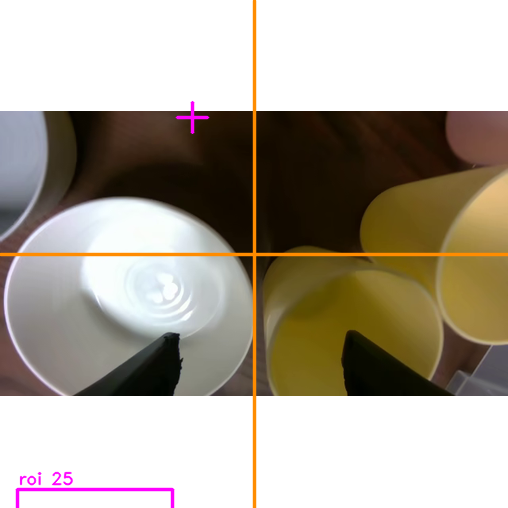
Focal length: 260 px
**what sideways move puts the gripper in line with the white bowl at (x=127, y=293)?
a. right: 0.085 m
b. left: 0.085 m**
b

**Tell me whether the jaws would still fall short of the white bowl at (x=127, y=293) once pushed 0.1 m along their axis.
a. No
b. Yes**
a

